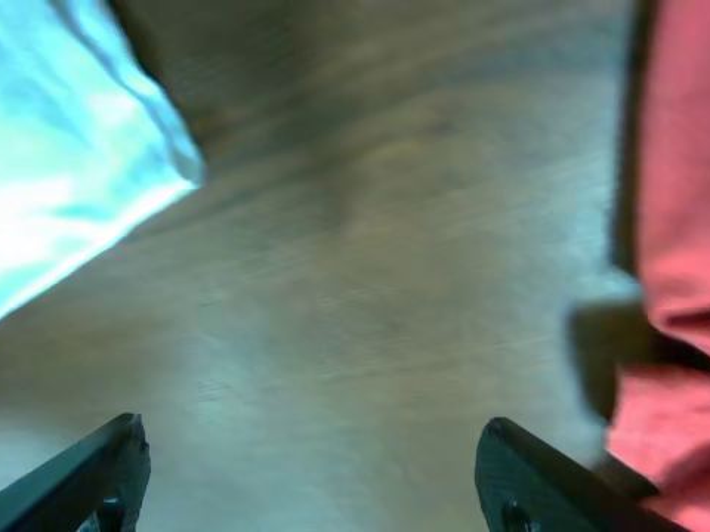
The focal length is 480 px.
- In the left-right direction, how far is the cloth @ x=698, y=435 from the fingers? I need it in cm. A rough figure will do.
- That's 10 cm to the right.
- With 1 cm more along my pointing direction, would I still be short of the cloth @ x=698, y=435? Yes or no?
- Yes
